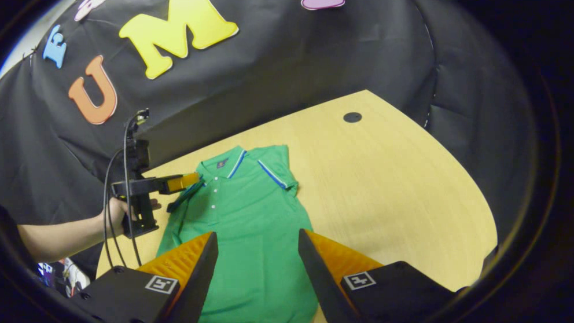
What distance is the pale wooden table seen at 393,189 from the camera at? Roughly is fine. Approximately 12 inches.
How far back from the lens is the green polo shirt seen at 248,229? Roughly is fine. Depth: 13 inches.
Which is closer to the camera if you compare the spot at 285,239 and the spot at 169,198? The spot at 285,239.
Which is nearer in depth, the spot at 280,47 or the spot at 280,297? It looks like the spot at 280,297 is nearer.
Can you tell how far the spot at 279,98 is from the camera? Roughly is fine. 23 inches from the camera.
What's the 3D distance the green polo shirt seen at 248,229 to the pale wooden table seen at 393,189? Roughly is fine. Approximately 11 inches.
